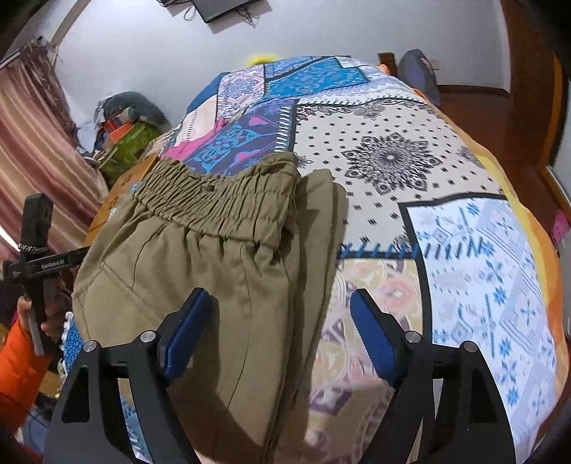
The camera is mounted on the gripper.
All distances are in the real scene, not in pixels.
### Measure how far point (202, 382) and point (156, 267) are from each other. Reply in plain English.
Estimated: 7.6 cm.

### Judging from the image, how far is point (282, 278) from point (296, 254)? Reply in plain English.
roughly 1.8 cm

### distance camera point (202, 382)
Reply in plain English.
Around 8.8 cm.

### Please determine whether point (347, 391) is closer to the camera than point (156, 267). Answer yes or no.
Yes

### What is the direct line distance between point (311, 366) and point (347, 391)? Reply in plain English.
I'd say 2.5 cm.

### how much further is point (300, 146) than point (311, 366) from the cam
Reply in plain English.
Around 14.8 cm, I think.

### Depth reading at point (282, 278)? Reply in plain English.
Somewhere near 10.7 cm.

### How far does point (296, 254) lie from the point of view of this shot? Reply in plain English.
It's about 12.0 cm away.

